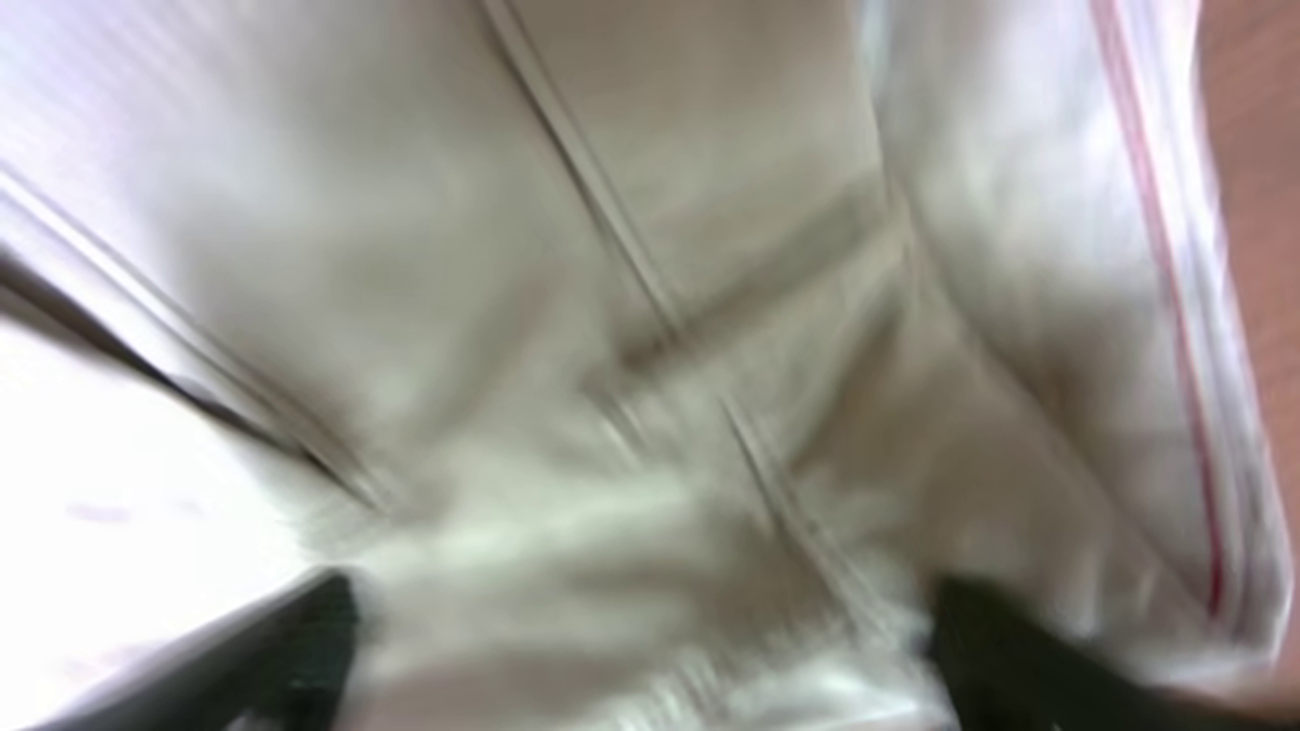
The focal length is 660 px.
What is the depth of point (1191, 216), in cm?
11.8
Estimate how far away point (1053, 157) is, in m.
0.111
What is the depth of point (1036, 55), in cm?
10.1
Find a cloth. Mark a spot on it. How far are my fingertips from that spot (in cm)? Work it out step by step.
Where the fingertips would meet: at (642, 605), depth ≈ 9.5 cm
Cloth: at (679, 283), depth ≈ 12.4 cm
Forward = object depth - fingertip depth = 12.4 - 9.5 = 2.9 cm
Right of the fingertips ≈ 0.7 cm
Down from the fingertips ≈ -5.0 cm
Straight-line distance = √(forward² + right² + down²) = √(2.9² + 0.7² + (-5.0)²) = 5.8 cm
